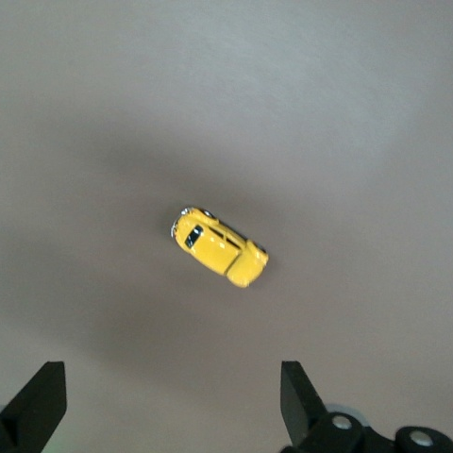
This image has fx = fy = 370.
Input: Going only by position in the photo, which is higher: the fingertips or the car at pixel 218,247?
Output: the car at pixel 218,247
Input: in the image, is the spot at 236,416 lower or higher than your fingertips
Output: lower
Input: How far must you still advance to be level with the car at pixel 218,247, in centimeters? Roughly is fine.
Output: 21 cm
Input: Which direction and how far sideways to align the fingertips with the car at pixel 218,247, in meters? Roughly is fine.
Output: 0.03 m to the right
